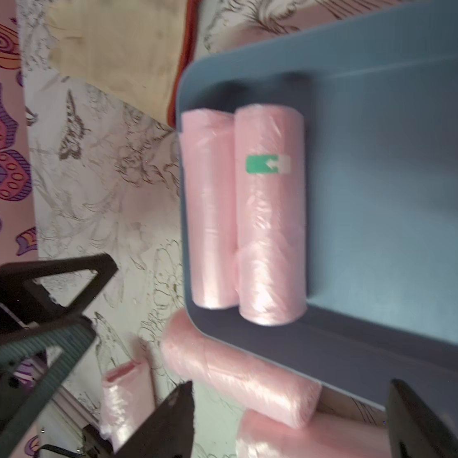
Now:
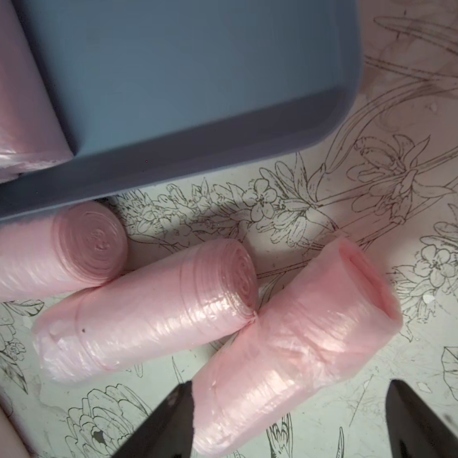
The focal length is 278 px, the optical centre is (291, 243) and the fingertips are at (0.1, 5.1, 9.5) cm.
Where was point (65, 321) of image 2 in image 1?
[271, 447]
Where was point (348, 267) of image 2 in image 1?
out of view
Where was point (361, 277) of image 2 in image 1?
out of view
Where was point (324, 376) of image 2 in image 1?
out of view
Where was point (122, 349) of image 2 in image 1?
out of view
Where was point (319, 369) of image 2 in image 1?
out of view
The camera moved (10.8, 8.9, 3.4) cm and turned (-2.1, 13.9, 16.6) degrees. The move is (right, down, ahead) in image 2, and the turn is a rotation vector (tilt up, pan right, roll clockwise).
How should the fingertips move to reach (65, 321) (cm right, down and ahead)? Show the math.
In image 1: (271, 447)
Lens distortion: small
With the camera's turn undone = (271, 447) rotated by (2.1, -13.9, -16.6) degrees = (262, 443)
Disparity in x = 262 - 65 = 197 px
Pixels from centre = 262 - 291 = -29 px
Depth = (focal length * move right - pixels from centre * move ahead) / disparity = (278 * 10.8 - (-29) * 3.4) / 197 = (3002.4 - (-98.6)) / 197 = 3101 / 197 = 15.7 cm
Right of the camera ≈ -12.8 cm
Down from the camera ≈ 4.2 cm
Offset = (right, down, depth) - fingertips = (-12.8, 4.2, 15.7) - (0.1, 5.1, 9.5) = (-12.9, -0.9, 6.2) cm
Would closing now pinch that exact spot? no
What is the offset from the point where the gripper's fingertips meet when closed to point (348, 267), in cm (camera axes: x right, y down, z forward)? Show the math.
In image 1: out of view, so can't triangulate
Depth ≈ 12.4 cm
Right of the camera = (x - centre x) * depth / focal length = (348 - 291) * 12.4 / 278 = 2.5 cm
Down from the camera = (y - centre y) * depth / focal length = (267 - 243) * 12.4 / 278 = 1.1 cm
Offset = (right, down, depth) - fingertips = (2.5, 1.1, 12.4) - (0.1, 5.1, 9.5) = (2.4, -4.0, 2.9) cm
Would closing now pinch that exact spot? no
